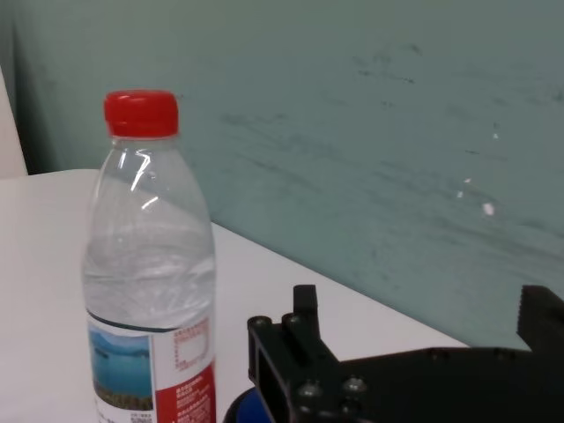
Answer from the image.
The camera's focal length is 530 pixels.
Tell me how far into the scene the bottle seen at x=149, y=281 sits, measured from the camera. Measure in millimetres.
241
Estimate how far from the lens point x=432, y=77 is. Measure in millimetres.
441
Next, the distance between the bottle seen at x=149, y=281 and point x=442, y=320. Measure in millimetres.
323
